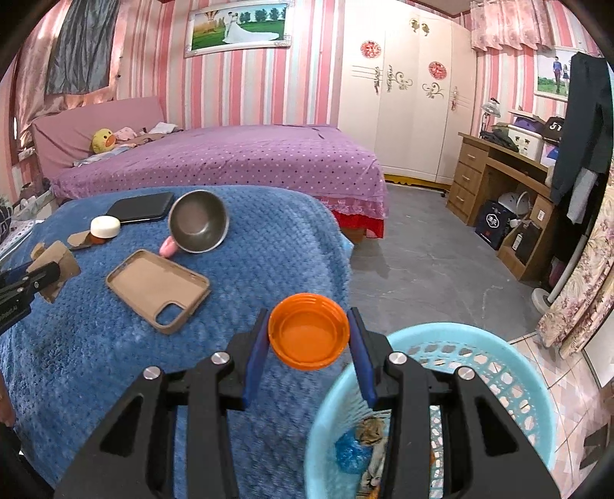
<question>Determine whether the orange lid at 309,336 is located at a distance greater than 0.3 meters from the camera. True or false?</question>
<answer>False</answer>
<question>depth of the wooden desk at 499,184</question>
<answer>1.39 meters</answer>
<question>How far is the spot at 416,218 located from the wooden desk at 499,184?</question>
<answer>0.83 meters</answer>
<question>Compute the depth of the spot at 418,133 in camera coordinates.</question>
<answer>2.06 meters</answer>
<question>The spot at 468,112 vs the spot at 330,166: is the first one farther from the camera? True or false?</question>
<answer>True</answer>
